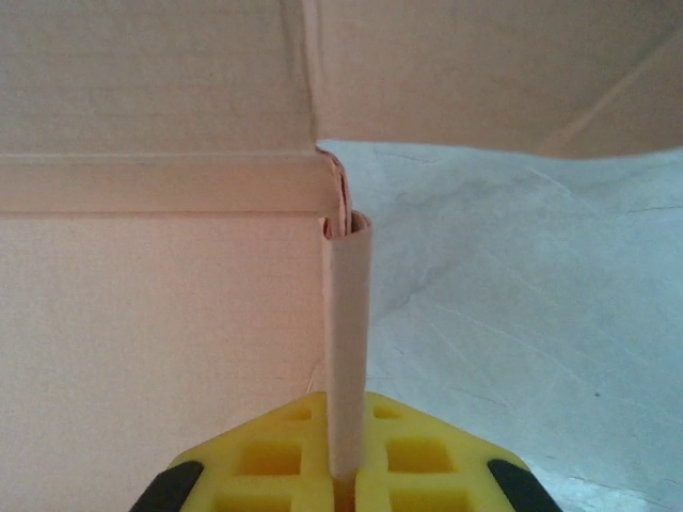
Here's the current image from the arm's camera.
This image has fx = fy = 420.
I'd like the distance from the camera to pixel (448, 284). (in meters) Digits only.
0.171
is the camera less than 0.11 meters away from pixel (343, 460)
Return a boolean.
True
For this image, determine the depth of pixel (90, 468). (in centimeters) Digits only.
10.9
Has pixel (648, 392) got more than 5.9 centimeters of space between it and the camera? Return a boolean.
True
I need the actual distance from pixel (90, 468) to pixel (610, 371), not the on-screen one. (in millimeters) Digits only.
164
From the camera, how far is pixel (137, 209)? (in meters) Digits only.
0.095
